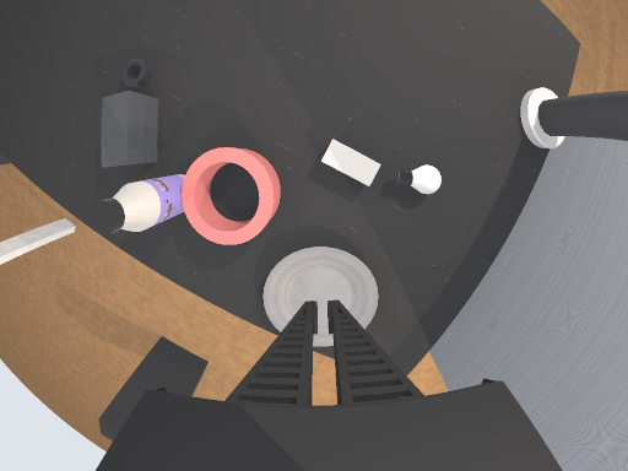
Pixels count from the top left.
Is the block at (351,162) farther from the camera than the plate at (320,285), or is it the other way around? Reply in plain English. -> The farther one is the plate.
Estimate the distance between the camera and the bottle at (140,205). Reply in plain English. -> Looks like 21.9 cm.
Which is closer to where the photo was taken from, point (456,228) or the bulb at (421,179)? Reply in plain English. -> The bulb at (421,179) sits closer.
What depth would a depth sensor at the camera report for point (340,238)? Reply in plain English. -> Depth: 34.4 cm.
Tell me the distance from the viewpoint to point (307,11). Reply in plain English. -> 26.5 cm, roughly.
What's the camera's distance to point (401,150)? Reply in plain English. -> It's about 31.2 cm away.
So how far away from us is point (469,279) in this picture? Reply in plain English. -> 35.6 cm or so.
